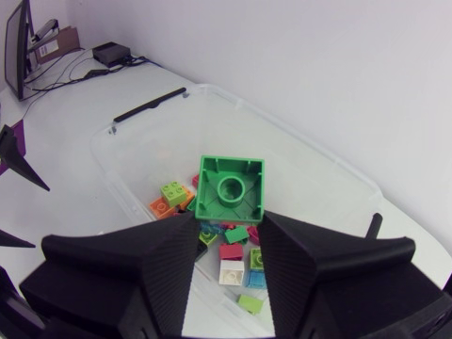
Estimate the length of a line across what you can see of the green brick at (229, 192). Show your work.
Real size ≈ 3.1 cm
Opposite edges: (228, 221), (232, 157)
Size in the image = √((232 - 228)² + (221 - 157)²) = 64 px
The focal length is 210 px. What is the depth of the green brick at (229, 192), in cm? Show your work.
Distance from the camera = focal length · real size / size in the image = 210 · 3.1 / 64 = 10.2 cm
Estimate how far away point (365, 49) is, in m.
0.301
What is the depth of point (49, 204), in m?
0.308
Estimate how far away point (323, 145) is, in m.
0.477
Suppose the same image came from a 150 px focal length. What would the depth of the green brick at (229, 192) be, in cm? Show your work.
Distance from the camera = focal length · real size / size in the image = 150 · 3.1 / 64 = 7.3 cm
